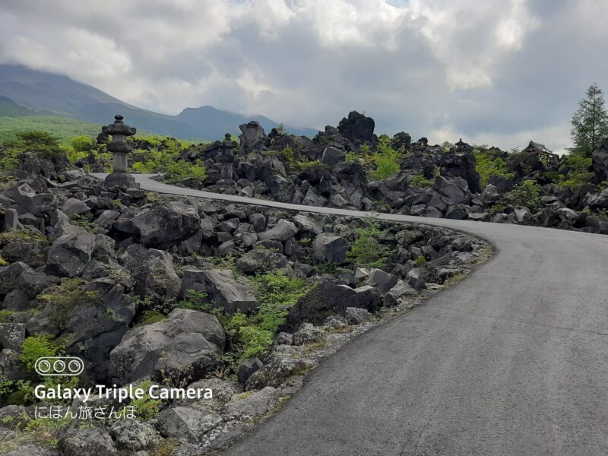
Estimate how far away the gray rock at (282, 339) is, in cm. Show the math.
Edge pixels: (275, 339), (293, 339)
Actual span ≈ 34.8 cm
Apparent span = 293 - 275 = 18 px
Focal length ≈ 380 px
Distance = focal length · actual span / apparent span = 380 · 34.8 / 18 = 734.7 cm
